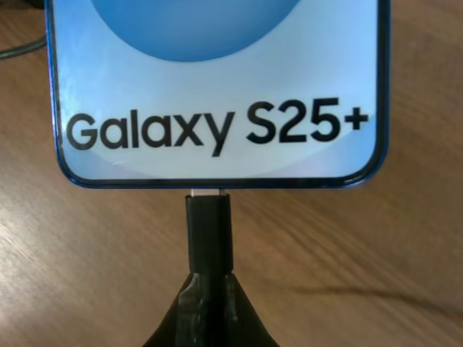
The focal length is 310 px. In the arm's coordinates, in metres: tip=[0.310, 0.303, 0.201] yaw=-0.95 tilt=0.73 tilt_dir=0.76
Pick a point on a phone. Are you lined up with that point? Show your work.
Phone: at (220, 93)
Going straight down, the gripper lands at: (243, 274)
Error right in the image ≈ 0.005 m (measured parallel to the ground, though from here the point appears left of the landing spot)
Error up in the image ≈ 0.045 m
Image right, in the arm's axes = (cos(yaw), sin(yaw)) = (cos(-0.95), sin(-0.95)) = (0.582, -0.813)
Image up, in the arm's axes = (-sin(yaw), cos(yaw)) = (0.813, 0.582)
Move = error right · image right + error up · image up = 0.005 · (0.582, -0.813) + 0.045 · (0.813, 0.582) = (0.039, 0.022) m
Target = tip + move = (0.310, 0.303) + (0.039, 0.022) = (0.349, 0.325) m
Distance to move = √(0.039² + 0.022²) = 0.045 m
Lined up (within 0.02 m)? 0.045 ≥ 0.02, so no
